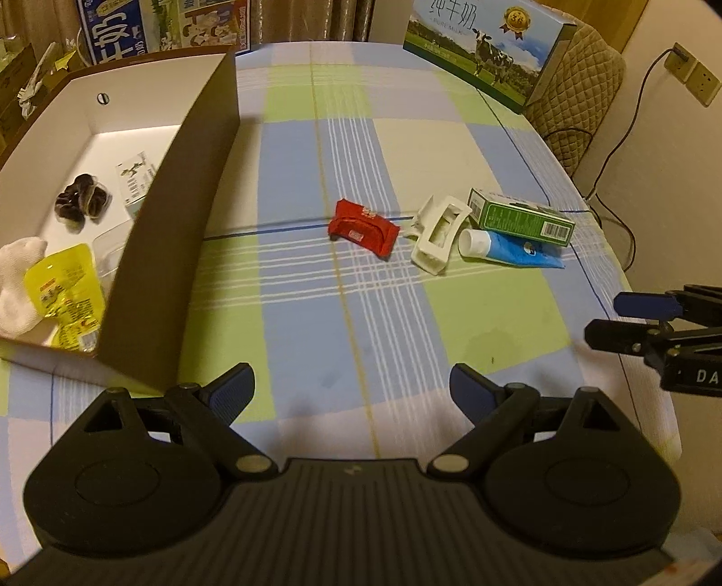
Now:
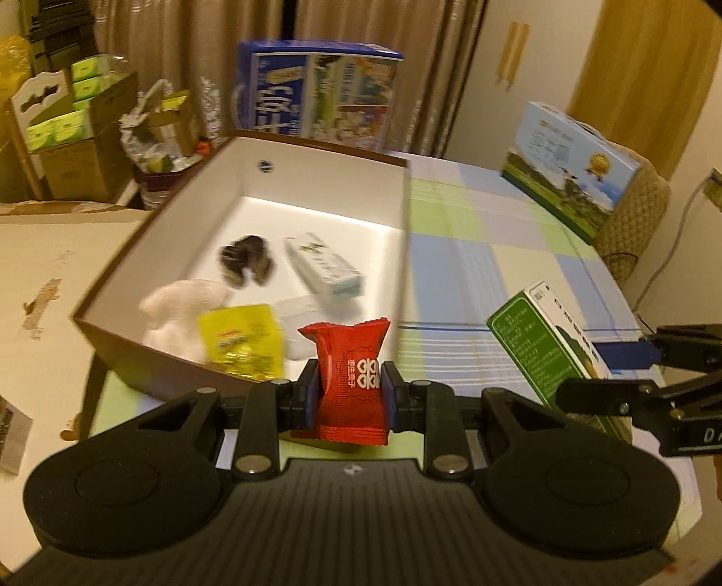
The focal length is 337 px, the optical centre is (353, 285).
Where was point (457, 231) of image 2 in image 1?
[329, 110]
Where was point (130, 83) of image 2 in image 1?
[26, 56]
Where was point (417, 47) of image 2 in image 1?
out of view
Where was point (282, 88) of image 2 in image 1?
[116, 15]
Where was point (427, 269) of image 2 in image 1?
[279, 159]
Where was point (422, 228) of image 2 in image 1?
[283, 115]
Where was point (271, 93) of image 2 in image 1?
[106, 25]
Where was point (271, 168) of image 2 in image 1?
[108, 99]
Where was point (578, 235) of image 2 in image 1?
[502, 104]
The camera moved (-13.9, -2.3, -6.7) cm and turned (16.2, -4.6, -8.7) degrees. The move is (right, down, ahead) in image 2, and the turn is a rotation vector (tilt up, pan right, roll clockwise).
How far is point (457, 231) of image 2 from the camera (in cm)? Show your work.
Match in image 1: (329, 110)
Lens distortion: too large to triangulate
Depth: about 52.2 cm
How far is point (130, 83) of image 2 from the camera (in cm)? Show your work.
Match in image 1: (26, 56)
Lens distortion: too large to triangulate
Depth: about 84.7 cm
